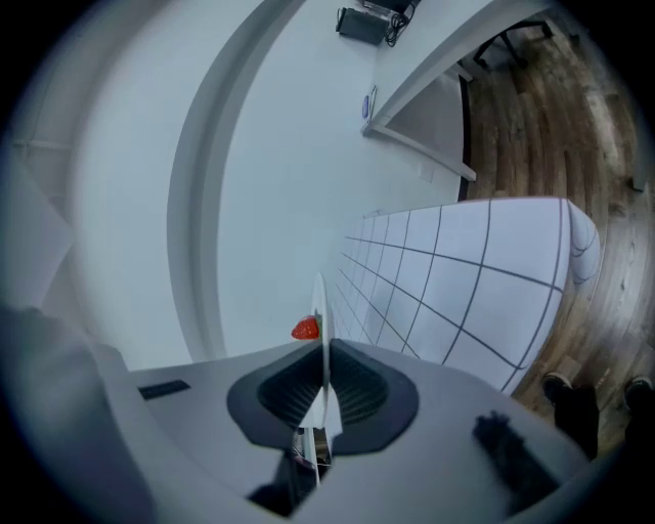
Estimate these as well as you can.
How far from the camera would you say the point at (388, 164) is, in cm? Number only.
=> 61.3
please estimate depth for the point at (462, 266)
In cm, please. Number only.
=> 13.7
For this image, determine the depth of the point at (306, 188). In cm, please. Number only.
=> 59.4
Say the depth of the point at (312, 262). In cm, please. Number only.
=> 67.4
